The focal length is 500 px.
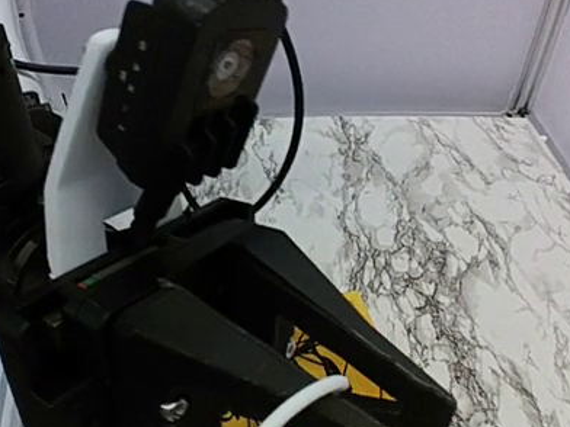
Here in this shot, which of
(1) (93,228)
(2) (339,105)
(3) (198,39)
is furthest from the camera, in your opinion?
(2) (339,105)

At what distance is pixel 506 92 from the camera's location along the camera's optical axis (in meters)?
0.871

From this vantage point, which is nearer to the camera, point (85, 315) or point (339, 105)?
point (85, 315)

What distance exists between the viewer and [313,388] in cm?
10.5

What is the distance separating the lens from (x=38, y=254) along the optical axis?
15.7 cm

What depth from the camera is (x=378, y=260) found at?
58.8cm

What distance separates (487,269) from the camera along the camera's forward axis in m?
0.589

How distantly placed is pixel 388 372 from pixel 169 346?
0.194ft

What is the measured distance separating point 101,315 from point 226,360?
0.032 meters

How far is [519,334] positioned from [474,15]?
1.680ft

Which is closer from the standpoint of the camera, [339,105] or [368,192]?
[368,192]

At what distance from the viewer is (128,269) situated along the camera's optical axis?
132 mm

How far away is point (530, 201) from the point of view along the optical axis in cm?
67.7

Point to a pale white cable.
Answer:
[272, 419]

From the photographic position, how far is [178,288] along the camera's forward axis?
125mm

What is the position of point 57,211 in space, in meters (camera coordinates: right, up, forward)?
(-0.063, 0.001, 0.130)

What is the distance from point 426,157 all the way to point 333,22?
249mm

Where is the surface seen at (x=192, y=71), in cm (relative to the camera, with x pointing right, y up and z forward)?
(-1.8, 2.9, 9.7)
